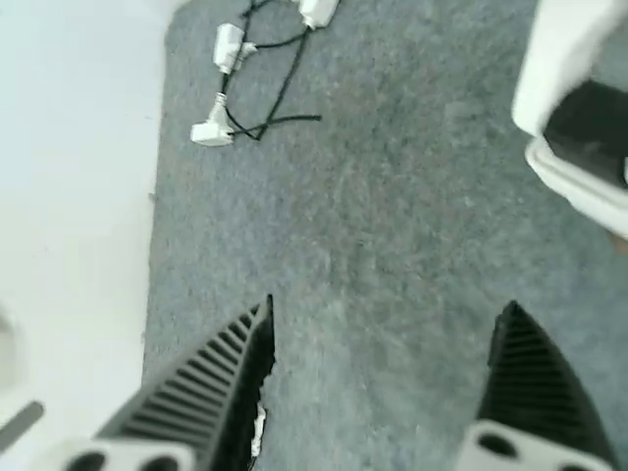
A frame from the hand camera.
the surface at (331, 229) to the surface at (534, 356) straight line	291 millimetres
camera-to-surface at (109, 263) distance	558 millimetres
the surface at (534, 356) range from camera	98 millimetres
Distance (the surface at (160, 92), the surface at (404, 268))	506 millimetres
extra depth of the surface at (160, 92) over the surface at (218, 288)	194 millimetres
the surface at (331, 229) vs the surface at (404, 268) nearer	The surface at (404, 268)
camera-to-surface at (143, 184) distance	616 millimetres
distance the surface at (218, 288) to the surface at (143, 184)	235 millimetres
